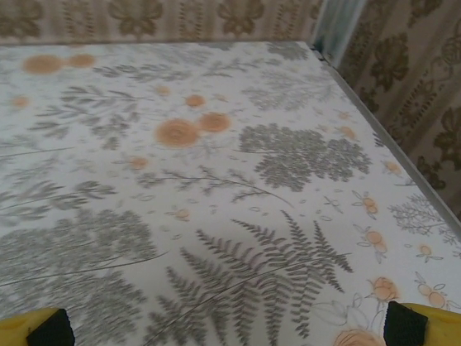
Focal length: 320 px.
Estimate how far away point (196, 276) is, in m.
0.224
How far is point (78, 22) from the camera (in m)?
0.398
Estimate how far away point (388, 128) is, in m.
0.422
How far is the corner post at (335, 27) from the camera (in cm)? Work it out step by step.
True size ≈ 5.1 cm
Opposite edges: (319, 20), (351, 34)
Apparent size = √((351 − 319)² + (34 − 20)²) = 35 px
Depth = focal length × true size / apparent size = 320 × 5.1 / 35 = 46.6 cm
